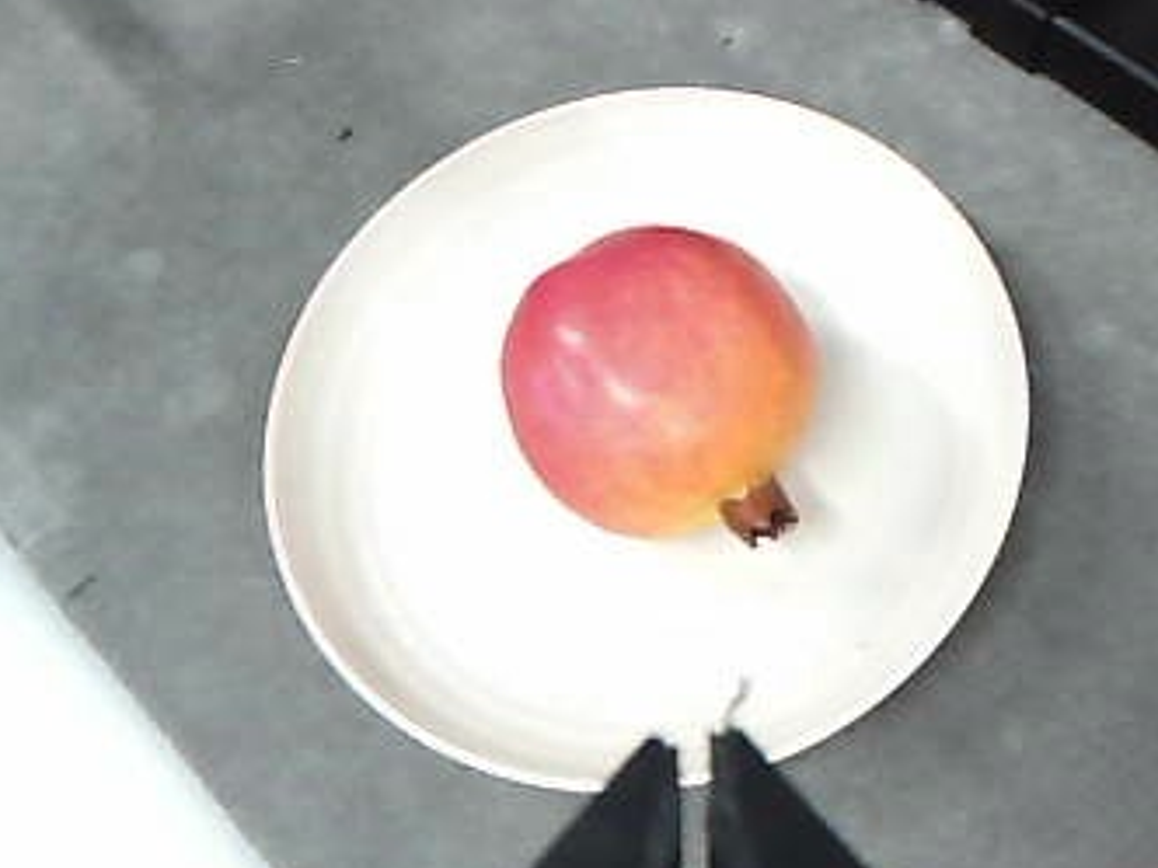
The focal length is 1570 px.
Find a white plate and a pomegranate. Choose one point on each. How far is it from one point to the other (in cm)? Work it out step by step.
White plate: pixel (524, 639), depth ≈ 40.9 cm
Pomegranate: pixel (653, 346), depth ≈ 37.3 cm
Difference across the image ≈ 8.2 cm
Depth difference = 40.9 - 37.3 = 3.6 cm
Straight-line distance = √(difference across the image² + depth difference²) = √(8.2² + 3.6²) = 9.0 cm
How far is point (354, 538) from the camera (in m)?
0.420
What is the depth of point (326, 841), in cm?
40.0
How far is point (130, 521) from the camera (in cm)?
44.8
